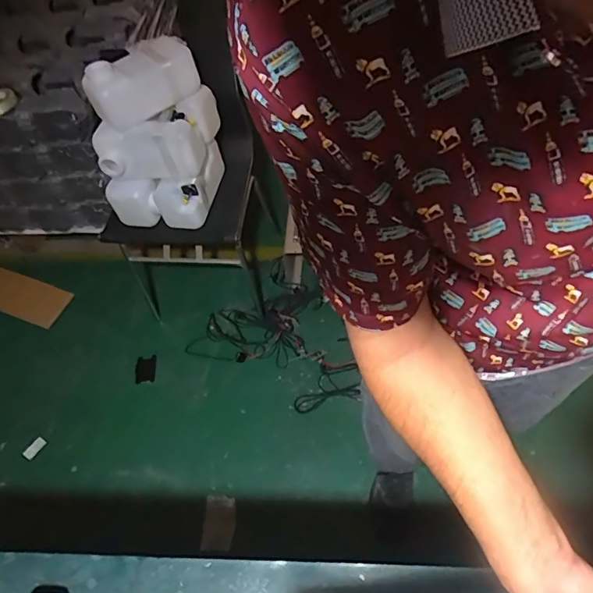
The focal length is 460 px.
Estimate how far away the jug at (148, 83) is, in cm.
114.1
